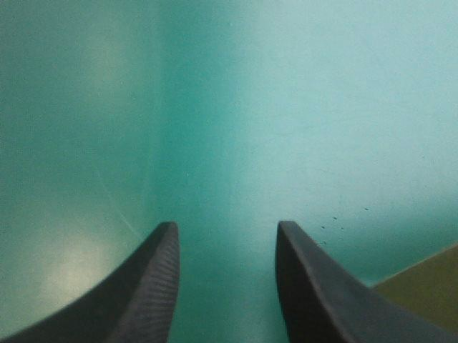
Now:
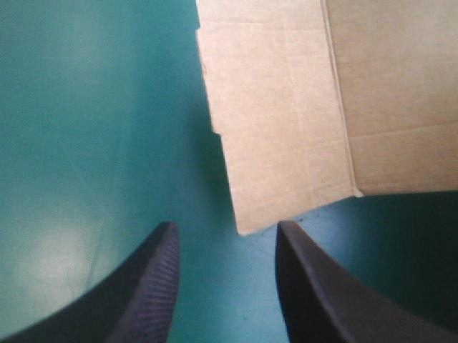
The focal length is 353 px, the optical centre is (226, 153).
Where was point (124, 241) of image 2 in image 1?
hidden
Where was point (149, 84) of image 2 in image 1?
[177, 105]
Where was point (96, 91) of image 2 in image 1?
[126, 111]
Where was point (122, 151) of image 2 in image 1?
[149, 169]
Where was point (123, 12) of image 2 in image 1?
[154, 36]
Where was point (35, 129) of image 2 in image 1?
[68, 146]
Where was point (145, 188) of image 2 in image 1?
[170, 206]
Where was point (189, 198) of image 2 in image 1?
[212, 217]
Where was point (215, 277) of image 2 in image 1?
[236, 298]
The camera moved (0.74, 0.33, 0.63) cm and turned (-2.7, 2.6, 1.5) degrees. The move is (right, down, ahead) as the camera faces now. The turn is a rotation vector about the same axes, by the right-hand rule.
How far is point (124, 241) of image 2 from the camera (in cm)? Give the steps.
Match in image 1: hidden, so can't triangulate
Depth ≈ 29.9 cm
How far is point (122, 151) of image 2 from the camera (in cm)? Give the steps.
Match in image 1: (149, 169)
Lens distortion: small
With the camera's turn undone = (149, 169) rotated by (2.7, -2.6, -1.5) degrees = (132, 155)
Parallax in x = 132 − 122 = 10 px
Pixels from centre = 132 − 226 = -94 px
Depth = (focal length × move right − pixels from centre × move ahead) ÷ parallax = (353 × 0.74 − (-94) × 0.63) ÷ 10 = (261.22 − (-59.22)) ÷ 10 = 320.44 ÷ 10 = 32.0 cm
